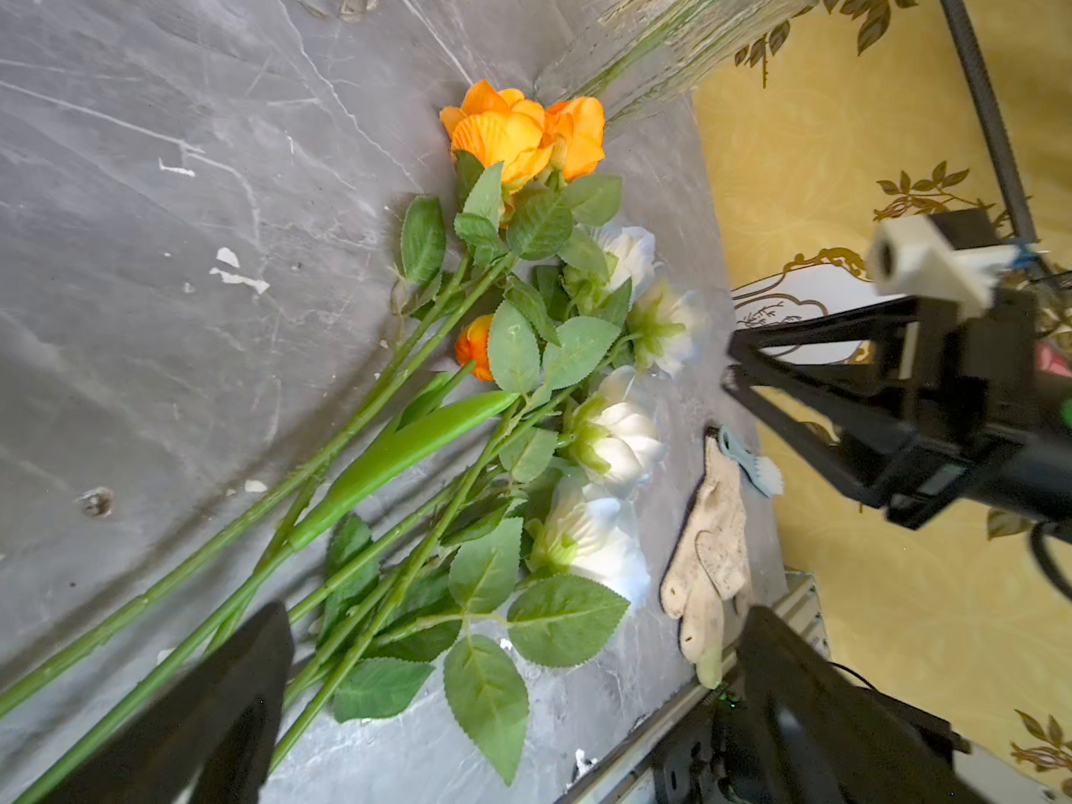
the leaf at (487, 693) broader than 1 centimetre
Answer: Yes
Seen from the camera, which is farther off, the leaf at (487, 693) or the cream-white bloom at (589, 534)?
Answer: The cream-white bloom
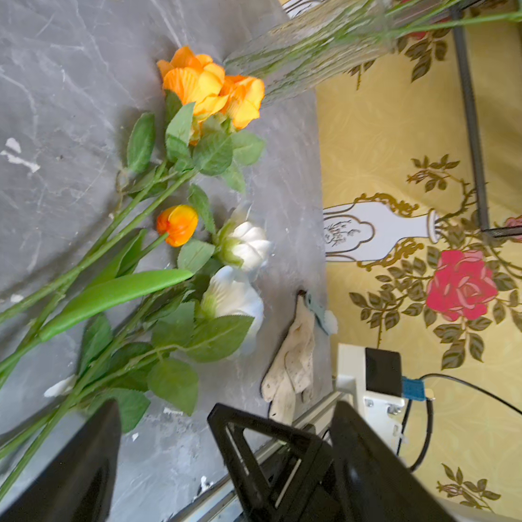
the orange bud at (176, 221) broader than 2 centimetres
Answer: Yes
